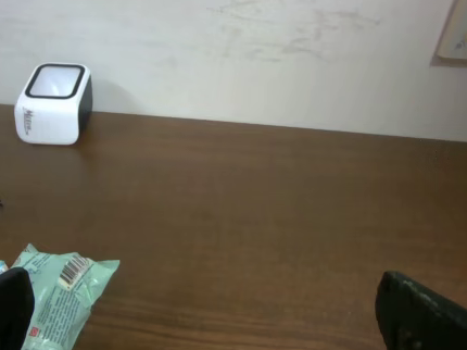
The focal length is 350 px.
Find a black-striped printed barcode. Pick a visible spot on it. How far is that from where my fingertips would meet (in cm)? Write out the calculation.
Where the fingertips would meet: pixel (202, 287), depth ≈ 9.5 cm
Black-striped printed barcode: pixel (74, 269), depth ≈ 26.6 cm
Forward = object depth - fingertip depth = 26.6 - 9.5 = 17.1 cm
Right of the fingertips ≈ -9.7 cm
Down from the fingertips ≈ 4.9 cm
Distance = √(forward² + right² + down²) = √(17.1² + (-9.7)² + 4.9²) = 20.3 cm
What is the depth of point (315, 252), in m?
0.359
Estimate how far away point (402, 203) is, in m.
0.446
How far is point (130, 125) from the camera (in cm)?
60.3
